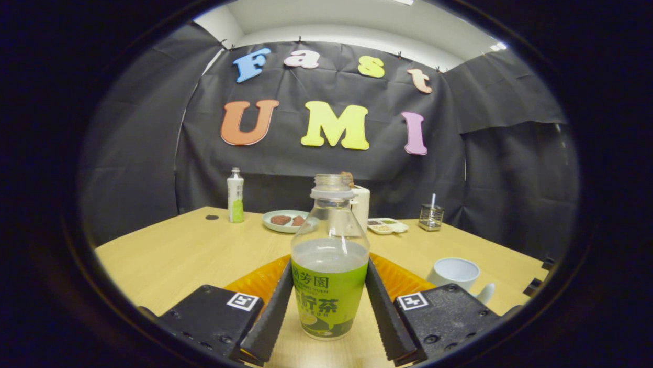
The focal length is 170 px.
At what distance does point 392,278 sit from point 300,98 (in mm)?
951

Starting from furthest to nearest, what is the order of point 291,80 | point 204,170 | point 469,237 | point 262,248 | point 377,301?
point 291,80 > point 204,170 > point 469,237 > point 262,248 > point 377,301

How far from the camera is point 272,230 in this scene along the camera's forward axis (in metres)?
0.51

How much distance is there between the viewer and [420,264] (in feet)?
0.98

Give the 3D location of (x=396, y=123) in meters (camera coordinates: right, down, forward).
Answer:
(0.397, -0.396, 0.846)

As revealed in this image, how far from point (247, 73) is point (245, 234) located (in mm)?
1046

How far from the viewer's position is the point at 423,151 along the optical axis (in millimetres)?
856

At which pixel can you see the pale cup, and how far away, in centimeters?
[455, 272], 14.3 centimeters

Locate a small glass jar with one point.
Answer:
[430,217]

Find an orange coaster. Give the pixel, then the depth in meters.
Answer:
(259, 280), 0.095 meters

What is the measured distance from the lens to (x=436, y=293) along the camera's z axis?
0.194ft

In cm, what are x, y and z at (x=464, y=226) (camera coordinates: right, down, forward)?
(94.6, 32.2, 82.3)

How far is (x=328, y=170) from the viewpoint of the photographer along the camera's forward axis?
80.0 centimetres

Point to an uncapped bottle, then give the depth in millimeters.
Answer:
(329, 269), 101 millimeters

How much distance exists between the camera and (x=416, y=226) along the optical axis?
63.3cm

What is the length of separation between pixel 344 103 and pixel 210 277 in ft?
3.23

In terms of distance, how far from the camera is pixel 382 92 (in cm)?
85.1

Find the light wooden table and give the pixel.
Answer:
(169,253)

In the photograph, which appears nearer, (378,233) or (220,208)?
(378,233)

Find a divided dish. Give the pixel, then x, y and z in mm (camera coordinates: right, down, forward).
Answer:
(388,226), at (230, 181, 579)

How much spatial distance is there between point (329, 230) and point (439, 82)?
156.3cm

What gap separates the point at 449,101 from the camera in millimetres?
878

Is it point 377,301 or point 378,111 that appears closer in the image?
point 377,301
